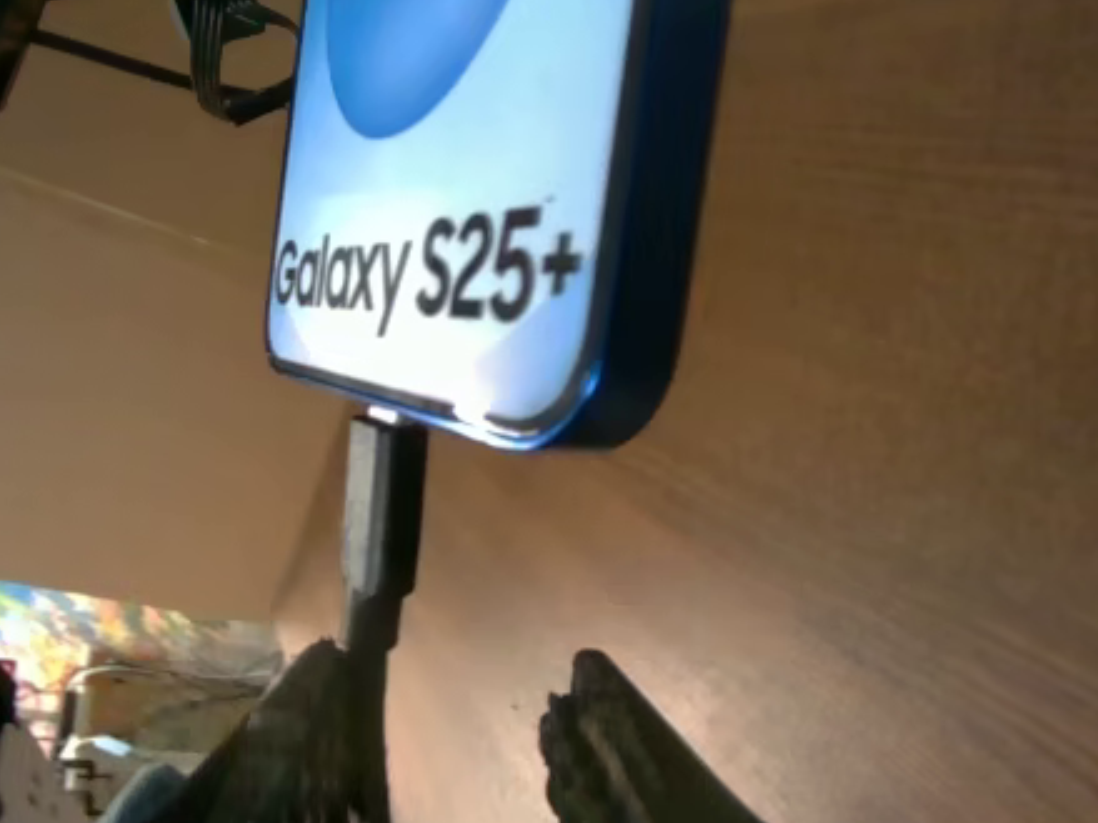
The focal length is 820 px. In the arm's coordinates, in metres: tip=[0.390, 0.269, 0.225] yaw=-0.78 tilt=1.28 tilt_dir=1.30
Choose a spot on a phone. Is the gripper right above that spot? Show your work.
Phone: at (511, 61)
Where the gripper would land: (461, 685)
Offset right in the picture ≈ 0.048 m
Offset up in the picture ≈ 0.041 m
Picture right, in the arm's axes = (cos(yaw), sin(yaw)) = (cos(-0.78), sin(-0.78)) = (0.711, -0.703)
Picture up, in the arm's axes = (-sin(yaw), cos(yaw)) = (0.703, 0.711)
Move = offset right × picture right + offset up × picture up = 0.048 × (0.711, -0.703) + 0.041 × (0.703, 0.711) = (0.063, -0.005) m
New position = tip + move = (0.390, 0.269) + (0.063, -0.005) = (0.453, 0.264) m
Length of the move = √(0.063² + (-0.005)²) = 0.063 m
Lined up (within 0.02 m)? 0.063 ≥ 0.02, so no
